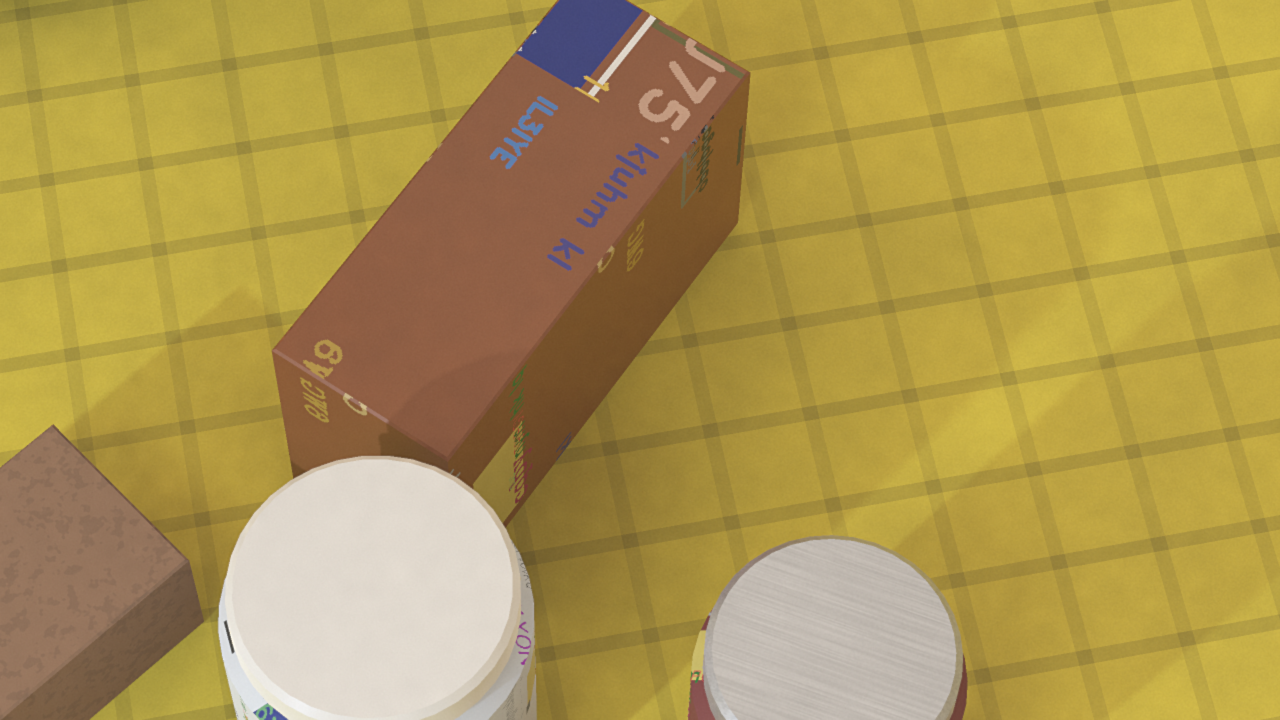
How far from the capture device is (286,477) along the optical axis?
42.44 inches

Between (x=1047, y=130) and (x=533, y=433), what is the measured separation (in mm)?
209

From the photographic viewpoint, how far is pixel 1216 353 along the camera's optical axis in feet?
3.615

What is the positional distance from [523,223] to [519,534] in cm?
10.8

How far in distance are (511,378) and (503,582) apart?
0.079m

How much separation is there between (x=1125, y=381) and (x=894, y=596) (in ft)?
0.594

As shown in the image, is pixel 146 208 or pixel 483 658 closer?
pixel 483 658

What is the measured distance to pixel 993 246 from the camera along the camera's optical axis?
1.117 meters

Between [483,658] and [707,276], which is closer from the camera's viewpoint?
[483,658]

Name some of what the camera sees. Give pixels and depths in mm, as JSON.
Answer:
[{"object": "jar", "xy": [378, 601], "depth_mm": 931}]

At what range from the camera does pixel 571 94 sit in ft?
3.386

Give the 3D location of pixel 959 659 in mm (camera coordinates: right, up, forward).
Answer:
(84, -79, 939)

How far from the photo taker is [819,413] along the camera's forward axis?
1.090 meters

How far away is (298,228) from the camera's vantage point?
111.6cm

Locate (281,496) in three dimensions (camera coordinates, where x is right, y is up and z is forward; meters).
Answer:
(-0.095, -0.036, 0.944)

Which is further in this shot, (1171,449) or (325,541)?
(1171,449)

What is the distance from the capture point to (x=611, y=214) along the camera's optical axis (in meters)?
1.015

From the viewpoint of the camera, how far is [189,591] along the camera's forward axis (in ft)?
3.383
